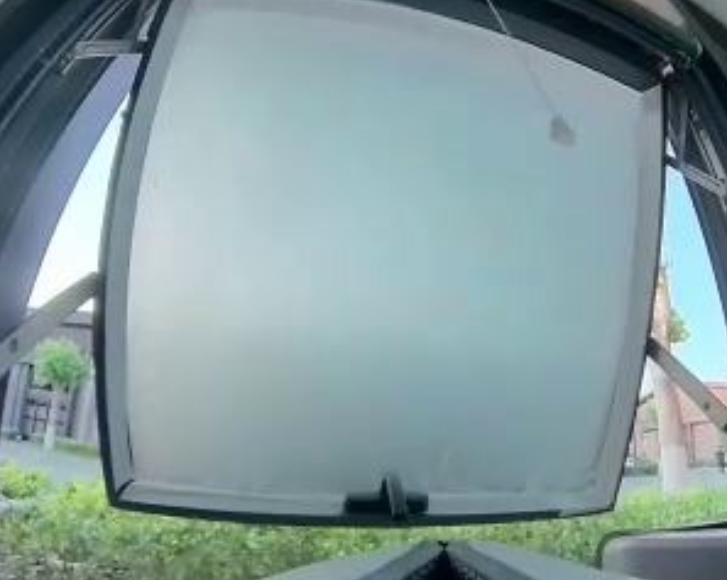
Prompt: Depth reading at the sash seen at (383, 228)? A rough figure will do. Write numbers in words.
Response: forty-nine centimetres

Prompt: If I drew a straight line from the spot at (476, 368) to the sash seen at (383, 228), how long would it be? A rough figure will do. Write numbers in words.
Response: twenty-three centimetres

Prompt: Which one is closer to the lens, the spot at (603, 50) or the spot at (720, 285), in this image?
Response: the spot at (720, 285)

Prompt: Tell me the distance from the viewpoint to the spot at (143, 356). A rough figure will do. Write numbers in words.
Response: forty-seven centimetres

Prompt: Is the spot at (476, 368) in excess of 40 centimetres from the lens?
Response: yes

